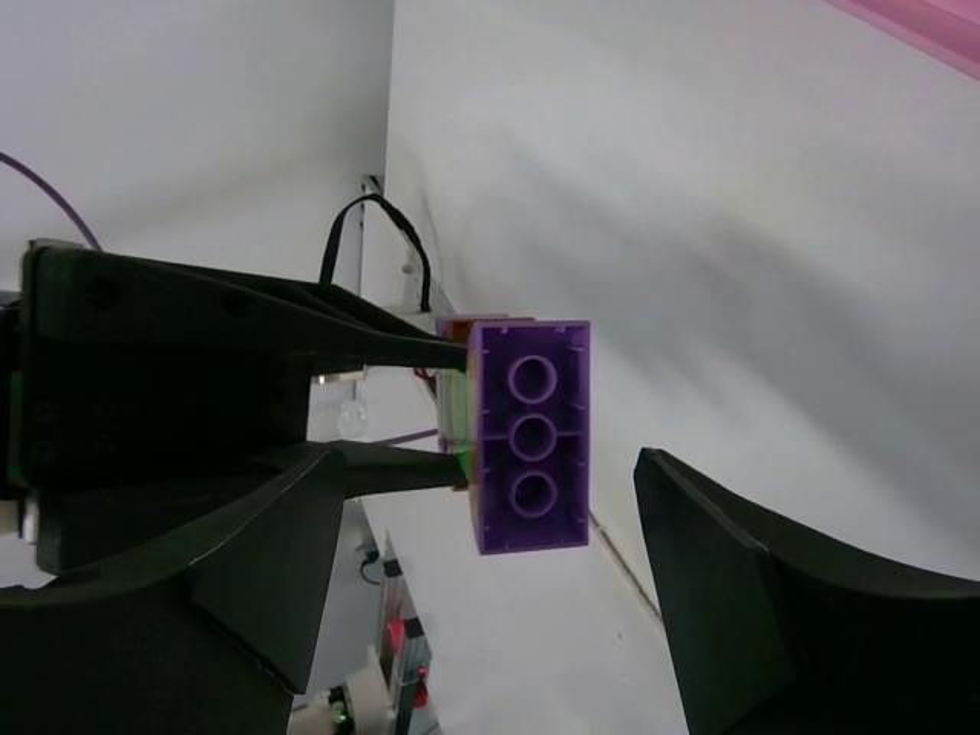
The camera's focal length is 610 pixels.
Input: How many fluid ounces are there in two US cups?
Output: There are 16 US fluid ounces in two US cups.
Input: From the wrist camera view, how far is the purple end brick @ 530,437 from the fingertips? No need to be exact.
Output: About 2 centimeters
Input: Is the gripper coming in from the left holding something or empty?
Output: It is holding a stack of toy bricks.
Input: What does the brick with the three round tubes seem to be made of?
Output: Hard plastic
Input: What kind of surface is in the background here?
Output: There is a plain white, smooth surface, like a tabletop.
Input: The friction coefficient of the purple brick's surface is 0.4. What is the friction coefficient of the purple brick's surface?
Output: The friction coefficient of the purple brick's surface is 0.4.
